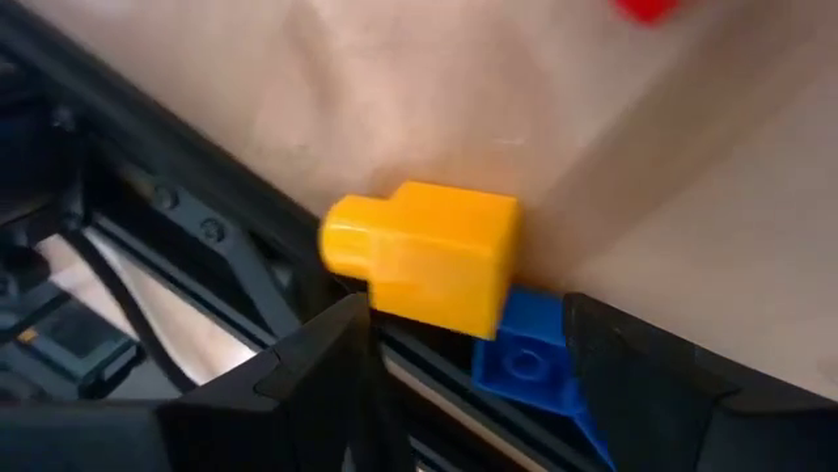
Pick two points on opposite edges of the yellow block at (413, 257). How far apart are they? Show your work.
Actual size ≈ 4.2 cm
Endpoints: (402, 316), (428, 184)
Size in pixels = sqrt((428 - 402)^2 + (316 - 184)^2) = 135 px
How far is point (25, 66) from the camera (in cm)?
14.0
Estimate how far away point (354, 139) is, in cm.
14.0
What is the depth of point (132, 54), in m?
0.154
